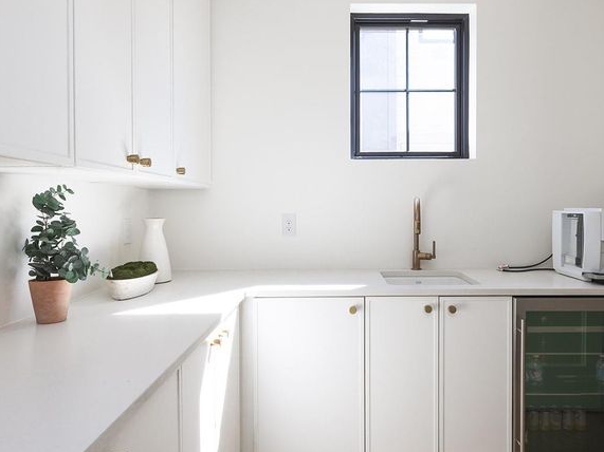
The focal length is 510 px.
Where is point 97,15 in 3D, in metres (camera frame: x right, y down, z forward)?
(-0.55, -0.57, 1.37)

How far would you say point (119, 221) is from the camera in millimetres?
2259

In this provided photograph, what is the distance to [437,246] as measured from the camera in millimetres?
2702

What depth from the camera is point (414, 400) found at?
7.02 feet

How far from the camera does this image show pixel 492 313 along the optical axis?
2131mm

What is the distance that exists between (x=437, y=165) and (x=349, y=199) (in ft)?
1.65

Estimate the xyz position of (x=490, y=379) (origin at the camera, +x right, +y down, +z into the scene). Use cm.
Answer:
(80, 65, 214)

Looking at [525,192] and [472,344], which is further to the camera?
[525,192]

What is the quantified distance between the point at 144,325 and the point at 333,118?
1626 mm

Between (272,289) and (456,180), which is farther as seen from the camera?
(456,180)

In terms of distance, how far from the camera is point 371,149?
2807 millimetres

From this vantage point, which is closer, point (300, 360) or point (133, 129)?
point (133, 129)

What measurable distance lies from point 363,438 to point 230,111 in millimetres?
1736

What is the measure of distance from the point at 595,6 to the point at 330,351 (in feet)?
7.55

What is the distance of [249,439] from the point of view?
2.16 m

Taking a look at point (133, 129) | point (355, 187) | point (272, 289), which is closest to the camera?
point (133, 129)

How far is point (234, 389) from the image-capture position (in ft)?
6.57

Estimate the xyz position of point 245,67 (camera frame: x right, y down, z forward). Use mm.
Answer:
(-297, -844, 2688)

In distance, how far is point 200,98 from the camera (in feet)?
8.00

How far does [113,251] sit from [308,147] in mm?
1125

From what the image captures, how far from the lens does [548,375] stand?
2186 mm

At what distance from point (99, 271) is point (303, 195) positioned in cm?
134

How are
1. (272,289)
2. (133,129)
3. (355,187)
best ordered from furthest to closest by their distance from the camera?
1. (355,187)
2. (272,289)
3. (133,129)
